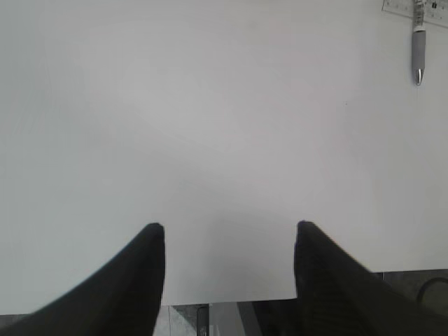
Along the approach axis only, how far from the fingertips to the ruler, in centimeters? Answer: Around 29.3cm.
How far to the left or right of where the gripper is pointing is the ruler, in centimeters? Answer: 21.7cm right.
vertical offset, wrist-cam image, gripper line to the ruler
Report lengths in centimeters. Answer: 8.5cm up.
